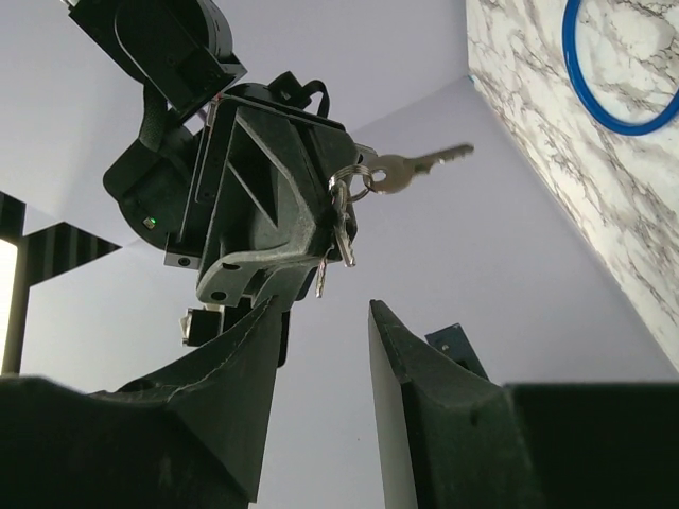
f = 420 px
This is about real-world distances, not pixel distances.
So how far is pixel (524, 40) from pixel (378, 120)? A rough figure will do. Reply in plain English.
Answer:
Measured point to point, pixel (524, 40) and pixel (378, 120) are 0.40 m apart.
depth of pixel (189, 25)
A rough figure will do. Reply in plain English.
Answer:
The range from the camera to pixel (189, 25) is 0.22 m.
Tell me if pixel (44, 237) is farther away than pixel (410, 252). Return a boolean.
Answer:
true
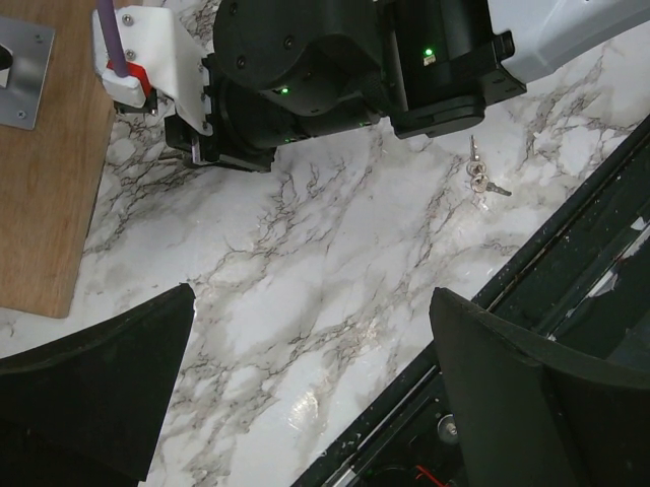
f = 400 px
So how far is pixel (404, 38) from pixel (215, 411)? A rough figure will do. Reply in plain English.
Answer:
Measured point to point, pixel (404, 38) and pixel (215, 411) are 0.37 m apart.
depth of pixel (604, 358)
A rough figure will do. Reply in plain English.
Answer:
The range from the camera to pixel (604, 358) is 0.42 m.
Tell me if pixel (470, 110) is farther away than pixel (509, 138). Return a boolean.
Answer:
false
